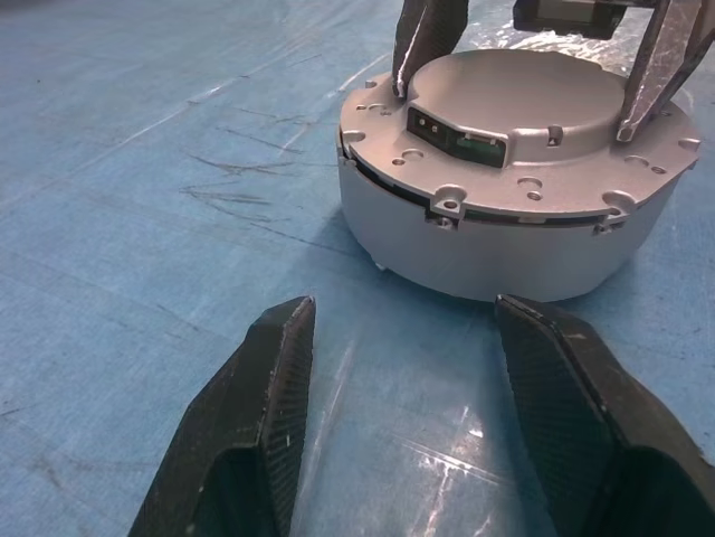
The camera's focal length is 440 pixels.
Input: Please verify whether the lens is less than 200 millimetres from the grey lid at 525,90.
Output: Yep
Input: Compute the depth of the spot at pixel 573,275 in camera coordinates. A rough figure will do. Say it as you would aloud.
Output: One hundred seven millimetres
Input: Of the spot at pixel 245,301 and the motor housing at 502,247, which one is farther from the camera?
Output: The spot at pixel 245,301
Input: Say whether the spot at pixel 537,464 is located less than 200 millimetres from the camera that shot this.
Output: Yep
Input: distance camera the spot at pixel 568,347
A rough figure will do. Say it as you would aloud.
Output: Seventy-eight millimetres
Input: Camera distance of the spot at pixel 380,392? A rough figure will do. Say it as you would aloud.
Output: One hundred five millimetres
